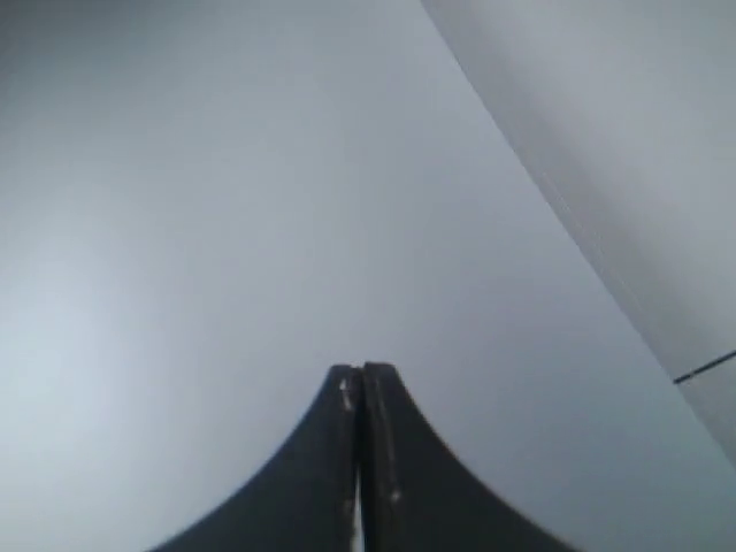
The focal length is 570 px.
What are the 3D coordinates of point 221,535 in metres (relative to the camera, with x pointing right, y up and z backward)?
(-0.015, -0.030, -0.061)

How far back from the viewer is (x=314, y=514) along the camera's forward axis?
66mm

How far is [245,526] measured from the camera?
63 millimetres

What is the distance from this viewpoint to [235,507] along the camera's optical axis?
0.067m

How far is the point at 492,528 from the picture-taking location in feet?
0.208

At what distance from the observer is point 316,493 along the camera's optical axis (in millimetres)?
71

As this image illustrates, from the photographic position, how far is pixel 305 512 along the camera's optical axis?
2.61 inches

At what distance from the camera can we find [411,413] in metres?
0.094

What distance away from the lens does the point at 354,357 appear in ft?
0.993

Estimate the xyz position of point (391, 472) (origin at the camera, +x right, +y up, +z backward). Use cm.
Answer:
(0.3, -3.0, -7.7)

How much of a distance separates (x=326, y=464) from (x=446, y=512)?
1.9 centimetres

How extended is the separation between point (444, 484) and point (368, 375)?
0.037 metres

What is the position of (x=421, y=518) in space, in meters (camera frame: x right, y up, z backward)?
(0.006, -0.031, -0.066)

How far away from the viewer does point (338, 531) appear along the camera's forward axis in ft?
0.207
